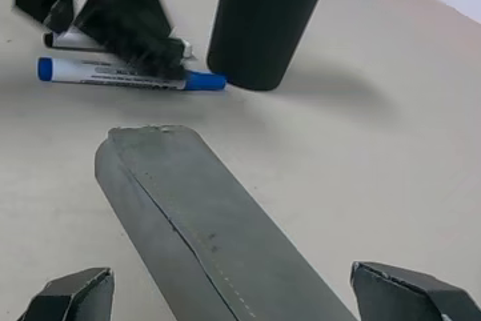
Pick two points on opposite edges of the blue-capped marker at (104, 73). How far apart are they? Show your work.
Physical size ~ 12.3 cm
Edge pixels: (37, 69), (226, 81)
Apparent size = sqrt((226 - 37)**2 + (81 - 69)**2) = 189 px
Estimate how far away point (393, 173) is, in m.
0.325
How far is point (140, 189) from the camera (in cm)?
20.5
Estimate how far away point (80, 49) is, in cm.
34.6
